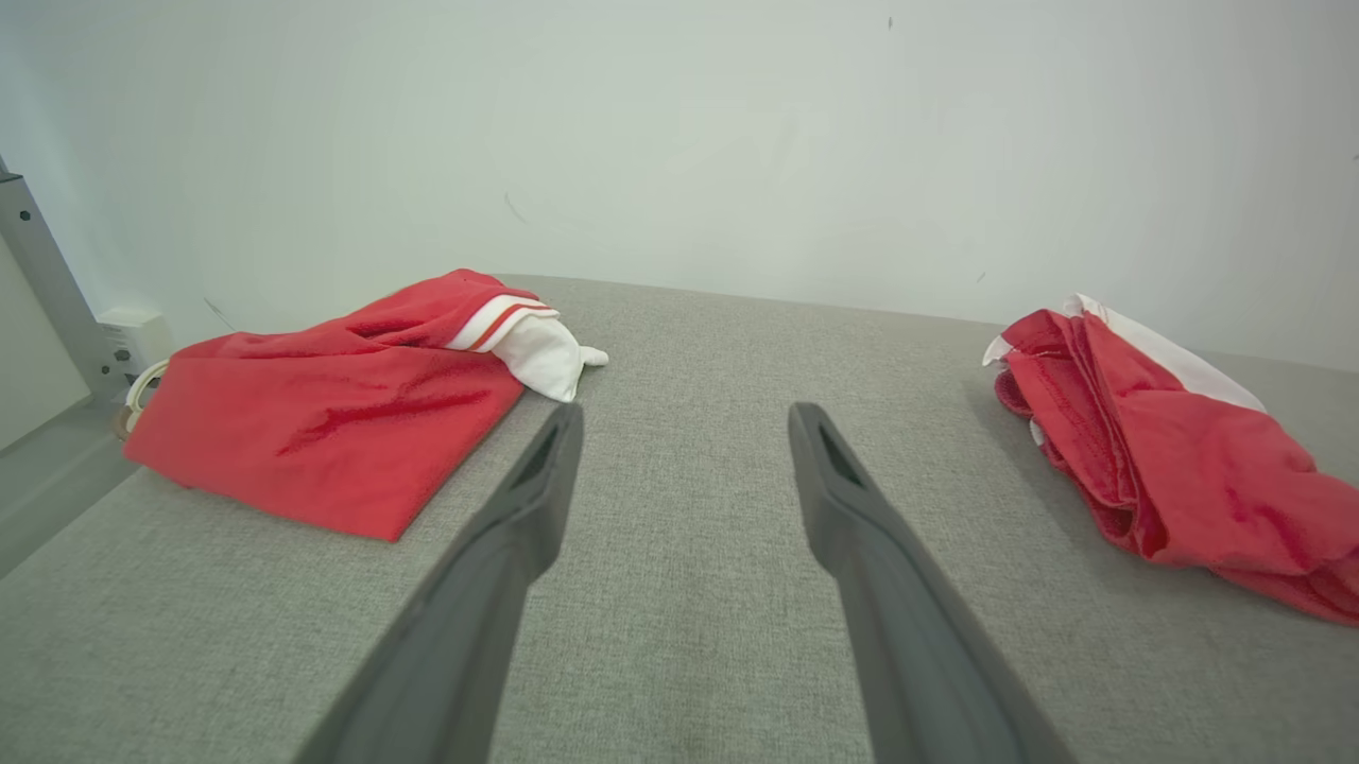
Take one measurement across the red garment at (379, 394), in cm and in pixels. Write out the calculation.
Physical size ≈ 14.5 cm
Edge pixels: (212, 339), (488, 430)
Size in the image = √((488 - 212)² + (430 - 339)²) = 291 px
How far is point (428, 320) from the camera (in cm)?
24.4
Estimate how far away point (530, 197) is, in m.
0.59
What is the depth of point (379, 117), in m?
0.56
